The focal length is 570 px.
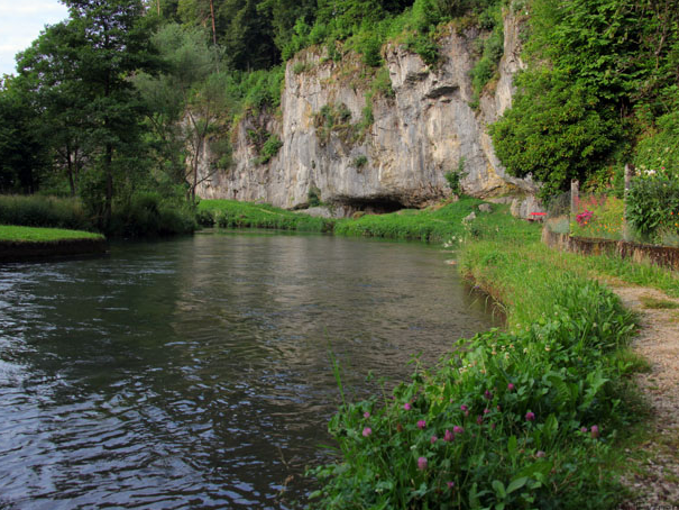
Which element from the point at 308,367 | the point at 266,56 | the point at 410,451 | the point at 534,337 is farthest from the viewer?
the point at 266,56

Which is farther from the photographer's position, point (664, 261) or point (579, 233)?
point (579, 233)

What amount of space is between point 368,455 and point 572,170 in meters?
16.7

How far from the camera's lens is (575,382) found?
3601 millimetres

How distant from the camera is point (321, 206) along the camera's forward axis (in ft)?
162

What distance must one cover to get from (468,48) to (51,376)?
34.8 m

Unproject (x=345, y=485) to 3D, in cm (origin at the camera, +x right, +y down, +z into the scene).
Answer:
(3, 103, 256)

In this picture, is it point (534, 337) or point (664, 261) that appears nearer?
point (534, 337)

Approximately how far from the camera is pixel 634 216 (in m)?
10.3

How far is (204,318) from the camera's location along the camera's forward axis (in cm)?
854

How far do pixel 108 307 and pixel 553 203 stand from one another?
12.7 metres

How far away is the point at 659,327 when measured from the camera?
533 cm

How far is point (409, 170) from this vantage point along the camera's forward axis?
4131 centimetres

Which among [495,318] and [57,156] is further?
[57,156]

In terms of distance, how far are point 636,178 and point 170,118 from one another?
3307 cm

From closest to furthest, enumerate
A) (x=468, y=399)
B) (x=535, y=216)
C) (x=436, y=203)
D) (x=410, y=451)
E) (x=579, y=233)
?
(x=410, y=451)
(x=468, y=399)
(x=579, y=233)
(x=535, y=216)
(x=436, y=203)

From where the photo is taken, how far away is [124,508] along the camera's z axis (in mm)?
3228

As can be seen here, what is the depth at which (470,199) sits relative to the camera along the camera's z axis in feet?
122

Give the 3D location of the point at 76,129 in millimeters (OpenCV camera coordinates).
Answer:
(-10962, -5238, 24078)

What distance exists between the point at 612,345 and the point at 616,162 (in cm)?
1368

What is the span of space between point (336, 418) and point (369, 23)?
44.9 meters

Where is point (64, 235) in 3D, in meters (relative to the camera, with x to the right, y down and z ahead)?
(-8.50, -0.61, 17.91)

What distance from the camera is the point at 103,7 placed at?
83.9 ft
